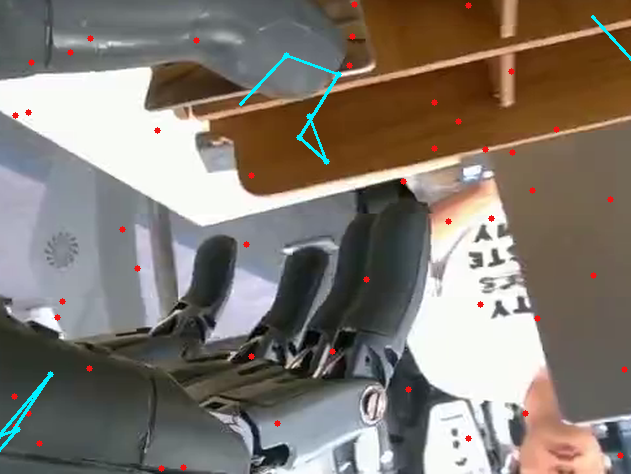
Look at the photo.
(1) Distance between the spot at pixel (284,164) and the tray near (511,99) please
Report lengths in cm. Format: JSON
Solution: {"result_cm": 9}
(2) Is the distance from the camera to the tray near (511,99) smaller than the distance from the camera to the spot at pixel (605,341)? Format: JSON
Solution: {"result": true}
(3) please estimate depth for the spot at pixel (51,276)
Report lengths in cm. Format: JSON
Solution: {"result_cm": 140}
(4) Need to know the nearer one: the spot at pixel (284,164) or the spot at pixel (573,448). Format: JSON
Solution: {"result": "spot at pixel (284,164)"}
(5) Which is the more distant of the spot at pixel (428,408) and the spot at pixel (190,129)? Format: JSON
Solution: {"result": "spot at pixel (428,408)"}
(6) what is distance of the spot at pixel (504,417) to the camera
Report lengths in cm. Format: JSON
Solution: {"result_cm": 217}
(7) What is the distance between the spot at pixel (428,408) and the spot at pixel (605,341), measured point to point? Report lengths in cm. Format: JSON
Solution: {"result_cm": 178}
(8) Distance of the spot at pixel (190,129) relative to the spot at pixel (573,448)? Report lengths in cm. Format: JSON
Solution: {"result_cm": 81}
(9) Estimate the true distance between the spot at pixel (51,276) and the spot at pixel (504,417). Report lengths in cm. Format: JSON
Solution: {"result_cm": 171}
